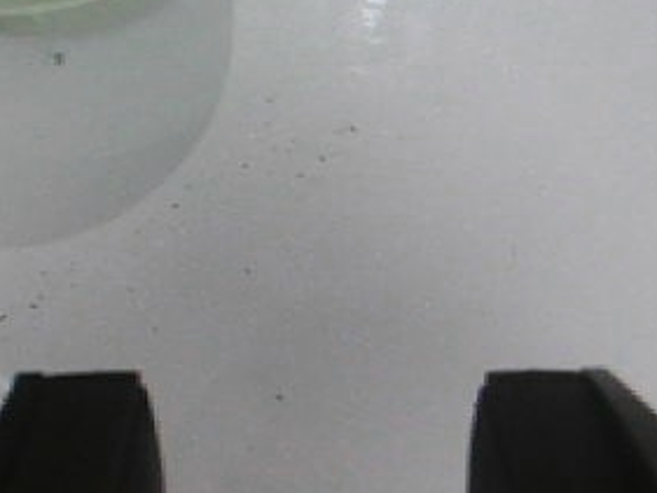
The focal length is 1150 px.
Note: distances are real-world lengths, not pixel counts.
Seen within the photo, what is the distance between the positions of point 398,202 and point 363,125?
26 millimetres

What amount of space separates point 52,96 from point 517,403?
0.26 metres

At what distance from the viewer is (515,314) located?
1.101 feet

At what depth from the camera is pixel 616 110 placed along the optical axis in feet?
1.16

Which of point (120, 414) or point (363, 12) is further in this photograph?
point (363, 12)

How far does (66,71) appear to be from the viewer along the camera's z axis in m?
0.34

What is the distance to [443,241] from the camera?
33.9cm

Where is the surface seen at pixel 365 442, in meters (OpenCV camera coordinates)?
(0.010, 0.054, 0.324)

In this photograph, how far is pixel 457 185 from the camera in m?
0.34

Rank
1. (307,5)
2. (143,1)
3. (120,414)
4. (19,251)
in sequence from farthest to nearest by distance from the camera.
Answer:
(307,5)
(19,251)
(143,1)
(120,414)

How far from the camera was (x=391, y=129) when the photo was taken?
1.138 ft

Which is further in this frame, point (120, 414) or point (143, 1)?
point (143, 1)

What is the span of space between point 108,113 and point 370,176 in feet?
0.27

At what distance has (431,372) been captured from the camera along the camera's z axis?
0.33 m

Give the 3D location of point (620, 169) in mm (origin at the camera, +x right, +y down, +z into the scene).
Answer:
(88, -23, 349)

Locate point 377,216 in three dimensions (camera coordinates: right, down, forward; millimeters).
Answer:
(14, -9, 340)

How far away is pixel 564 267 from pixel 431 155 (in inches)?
1.99

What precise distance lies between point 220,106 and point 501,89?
86 mm

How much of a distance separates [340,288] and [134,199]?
0.07 m

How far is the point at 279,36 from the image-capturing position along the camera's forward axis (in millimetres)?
352

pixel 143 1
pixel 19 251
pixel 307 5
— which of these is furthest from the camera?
pixel 307 5

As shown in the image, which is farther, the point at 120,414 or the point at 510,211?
the point at 510,211

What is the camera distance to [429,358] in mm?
331
